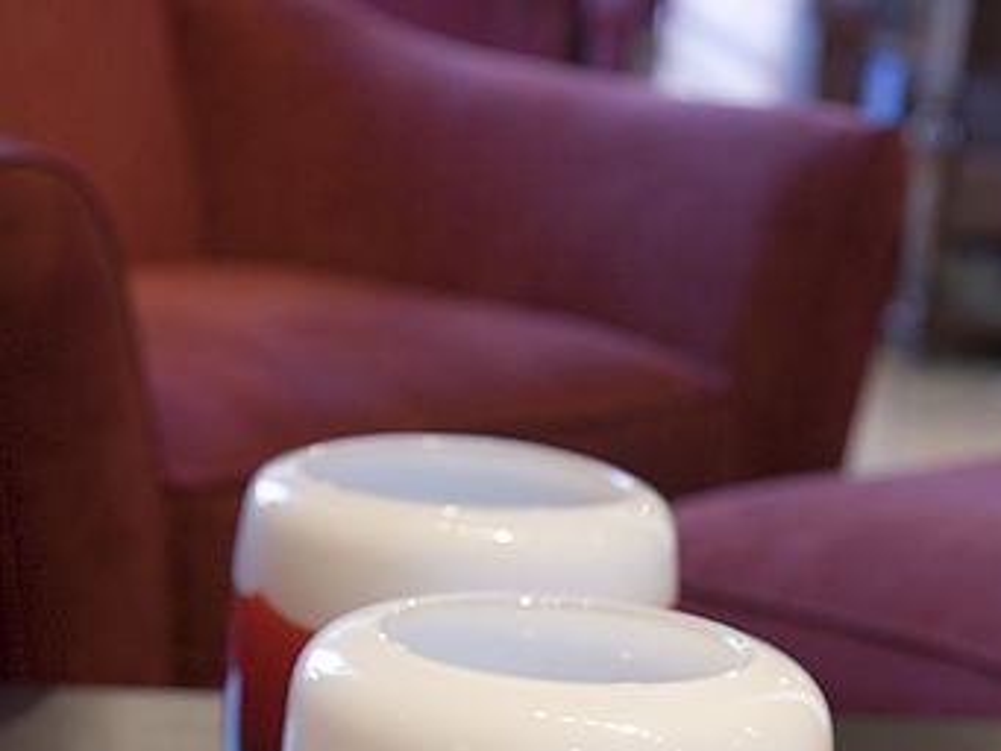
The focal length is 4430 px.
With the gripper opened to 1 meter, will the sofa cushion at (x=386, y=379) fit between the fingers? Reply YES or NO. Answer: YES
